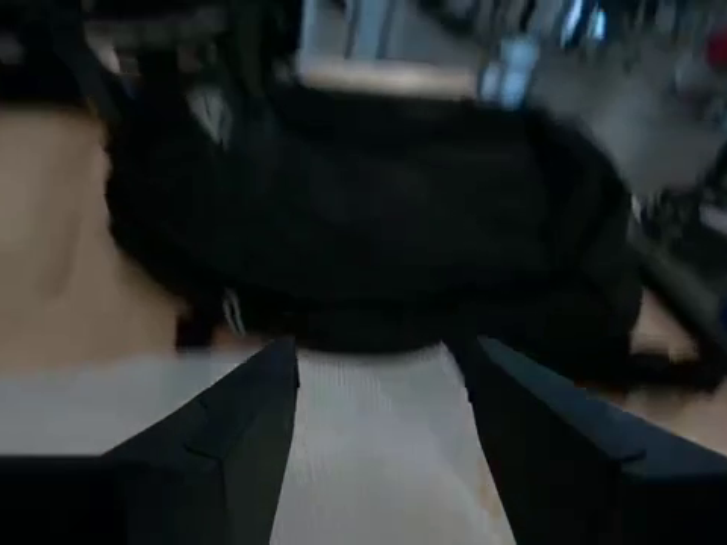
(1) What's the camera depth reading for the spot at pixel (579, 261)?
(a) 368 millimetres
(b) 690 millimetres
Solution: (a)
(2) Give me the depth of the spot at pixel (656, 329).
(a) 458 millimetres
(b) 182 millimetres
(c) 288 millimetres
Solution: (a)
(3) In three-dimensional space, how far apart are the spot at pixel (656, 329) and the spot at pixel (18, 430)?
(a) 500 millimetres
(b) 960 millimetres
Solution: (a)
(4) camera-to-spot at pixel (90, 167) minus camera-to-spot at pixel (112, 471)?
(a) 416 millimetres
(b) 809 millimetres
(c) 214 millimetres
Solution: (a)
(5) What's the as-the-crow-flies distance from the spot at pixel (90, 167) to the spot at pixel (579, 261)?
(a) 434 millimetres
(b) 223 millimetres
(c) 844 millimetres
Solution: (a)
